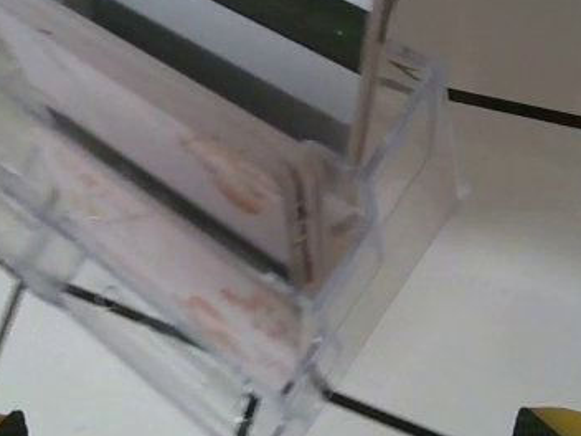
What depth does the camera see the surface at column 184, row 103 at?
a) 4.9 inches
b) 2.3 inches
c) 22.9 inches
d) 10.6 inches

a)

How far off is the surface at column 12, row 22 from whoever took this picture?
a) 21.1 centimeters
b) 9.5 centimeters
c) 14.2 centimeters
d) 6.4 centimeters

c)

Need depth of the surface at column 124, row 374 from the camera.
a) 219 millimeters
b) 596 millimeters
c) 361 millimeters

a)

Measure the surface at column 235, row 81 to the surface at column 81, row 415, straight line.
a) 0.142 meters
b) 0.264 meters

a)

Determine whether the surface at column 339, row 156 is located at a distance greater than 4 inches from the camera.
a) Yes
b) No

a)

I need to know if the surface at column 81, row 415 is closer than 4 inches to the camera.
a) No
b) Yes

a)

